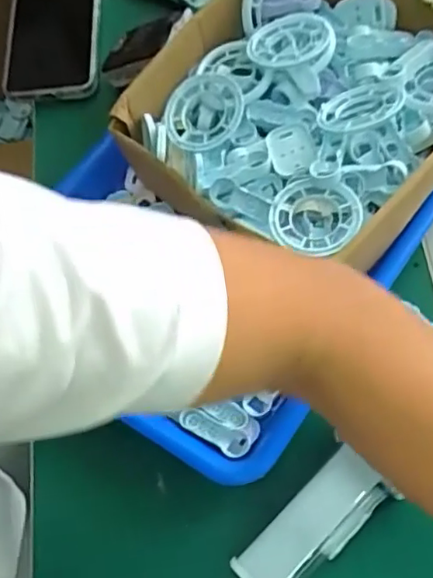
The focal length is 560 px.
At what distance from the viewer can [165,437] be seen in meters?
0.350

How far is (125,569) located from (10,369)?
0.231 metres

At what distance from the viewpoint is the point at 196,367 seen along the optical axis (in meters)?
0.199

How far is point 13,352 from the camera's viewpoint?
0.176 metres

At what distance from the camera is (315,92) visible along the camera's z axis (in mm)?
404

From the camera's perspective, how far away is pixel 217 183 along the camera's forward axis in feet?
1.266

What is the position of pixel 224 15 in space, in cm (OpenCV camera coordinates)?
(1.0, -18.3, 43.8)

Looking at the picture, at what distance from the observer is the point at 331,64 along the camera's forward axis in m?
0.421

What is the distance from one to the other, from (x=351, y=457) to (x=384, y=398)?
0.367ft

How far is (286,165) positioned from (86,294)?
243 millimetres

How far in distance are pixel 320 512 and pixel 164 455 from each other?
11.0cm

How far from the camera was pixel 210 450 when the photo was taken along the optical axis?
351 millimetres

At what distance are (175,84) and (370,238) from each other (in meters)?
0.183

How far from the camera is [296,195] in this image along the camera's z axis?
1.240 feet

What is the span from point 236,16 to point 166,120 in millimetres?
89

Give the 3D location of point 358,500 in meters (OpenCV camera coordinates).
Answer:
(0.083, 0.125, 0.306)

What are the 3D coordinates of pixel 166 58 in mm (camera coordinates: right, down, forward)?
(-30, -150, 426)

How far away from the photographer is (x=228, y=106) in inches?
16.52

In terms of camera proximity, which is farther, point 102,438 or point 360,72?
point 360,72
